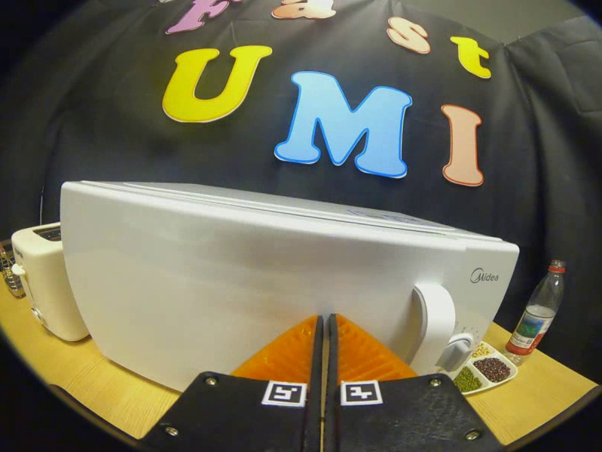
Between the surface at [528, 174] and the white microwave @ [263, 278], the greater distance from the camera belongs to the surface at [528, 174].
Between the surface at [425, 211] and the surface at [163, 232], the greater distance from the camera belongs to the surface at [425, 211].
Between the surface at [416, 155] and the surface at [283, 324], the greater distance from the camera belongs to the surface at [416, 155].
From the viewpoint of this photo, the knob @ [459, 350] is 14 centimetres away.
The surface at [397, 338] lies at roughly 14 centimetres from the camera.
